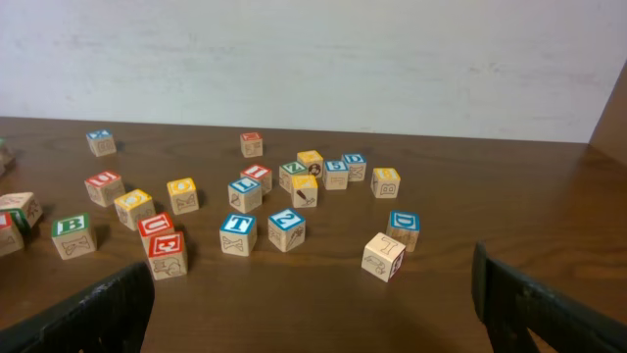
Should the end effector go left or right so it's aligned with the pale block at 383,256?
A. left
B. right
B
Along the approach direction, how far must the gripper still advance to reach the pale block at 383,256?
A. 9.9 centimeters
B. 17.0 centimeters
B
